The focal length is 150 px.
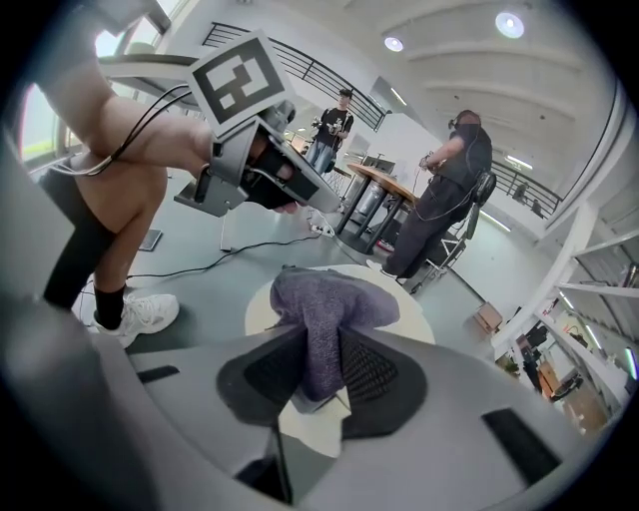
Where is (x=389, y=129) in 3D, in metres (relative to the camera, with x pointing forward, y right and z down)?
(3.876, 2.252, -3.979)

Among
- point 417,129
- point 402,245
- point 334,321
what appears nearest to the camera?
point 334,321

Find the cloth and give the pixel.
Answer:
[330, 296]

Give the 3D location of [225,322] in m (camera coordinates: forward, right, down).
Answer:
(0.437, -0.330, 0.249)

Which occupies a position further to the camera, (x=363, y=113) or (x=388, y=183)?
(x=363, y=113)

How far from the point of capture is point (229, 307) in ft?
1.603

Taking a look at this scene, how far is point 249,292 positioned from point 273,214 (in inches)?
38.03

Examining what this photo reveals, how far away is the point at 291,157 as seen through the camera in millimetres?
117

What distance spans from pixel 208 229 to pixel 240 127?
92.3 centimetres

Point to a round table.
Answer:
[411,322]

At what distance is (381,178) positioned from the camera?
111.3 centimetres

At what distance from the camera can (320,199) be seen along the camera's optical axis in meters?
0.158

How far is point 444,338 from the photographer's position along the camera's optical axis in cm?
91.1

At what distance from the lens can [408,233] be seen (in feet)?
3.499

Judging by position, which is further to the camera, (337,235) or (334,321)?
(337,235)

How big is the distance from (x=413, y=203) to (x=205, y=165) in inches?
60.75

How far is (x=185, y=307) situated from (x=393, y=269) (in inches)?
52.70

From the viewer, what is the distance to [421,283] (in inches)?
49.91

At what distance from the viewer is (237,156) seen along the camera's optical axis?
0.309 feet
